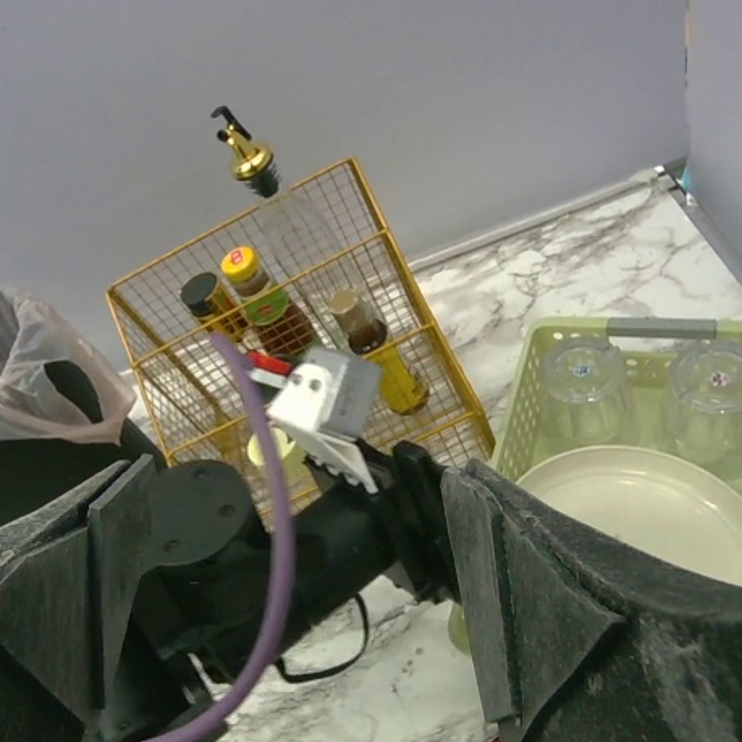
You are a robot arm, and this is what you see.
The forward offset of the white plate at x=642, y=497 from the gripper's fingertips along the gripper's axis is 18 centimeters.
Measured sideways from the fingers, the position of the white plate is 26 centimeters right.
